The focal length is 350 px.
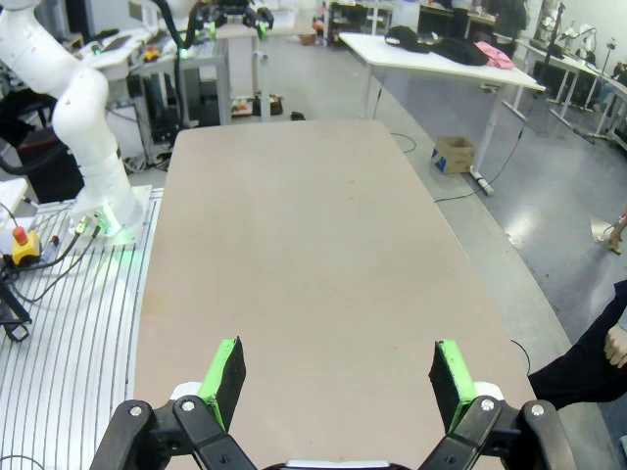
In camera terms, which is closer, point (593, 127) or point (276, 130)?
point (276, 130)

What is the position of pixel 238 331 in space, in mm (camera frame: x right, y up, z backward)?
(-114, -124, -522)

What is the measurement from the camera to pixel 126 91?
6.858 ft

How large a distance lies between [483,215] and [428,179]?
47.5cm

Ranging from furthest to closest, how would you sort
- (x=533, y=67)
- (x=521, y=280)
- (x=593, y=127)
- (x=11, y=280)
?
(x=593, y=127) → (x=533, y=67) → (x=521, y=280) → (x=11, y=280)

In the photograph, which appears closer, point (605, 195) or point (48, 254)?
point (48, 254)

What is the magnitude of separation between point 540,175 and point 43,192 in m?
3.90

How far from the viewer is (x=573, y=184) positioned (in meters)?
2.57

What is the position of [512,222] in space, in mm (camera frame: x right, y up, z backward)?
(1352, 188, -2123)

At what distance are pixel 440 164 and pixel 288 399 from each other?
234.9 cm

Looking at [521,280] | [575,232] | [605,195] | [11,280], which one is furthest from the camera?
[605,195]

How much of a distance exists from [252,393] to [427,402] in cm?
24.7

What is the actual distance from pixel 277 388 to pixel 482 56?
6.773 feet

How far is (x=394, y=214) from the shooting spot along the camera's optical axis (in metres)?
0.72

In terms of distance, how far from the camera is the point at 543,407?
0.08 metres

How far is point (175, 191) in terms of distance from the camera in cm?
75.0

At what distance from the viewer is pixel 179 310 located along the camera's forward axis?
54.1 cm

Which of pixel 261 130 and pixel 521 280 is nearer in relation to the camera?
pixel 261 130

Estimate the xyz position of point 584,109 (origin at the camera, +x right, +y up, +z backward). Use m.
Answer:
(4.252, 2.215, -4.046)

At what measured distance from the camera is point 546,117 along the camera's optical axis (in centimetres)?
364.0

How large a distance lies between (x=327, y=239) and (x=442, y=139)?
2.06 m

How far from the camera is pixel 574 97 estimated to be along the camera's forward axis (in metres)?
3.85

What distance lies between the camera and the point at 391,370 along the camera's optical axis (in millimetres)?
488
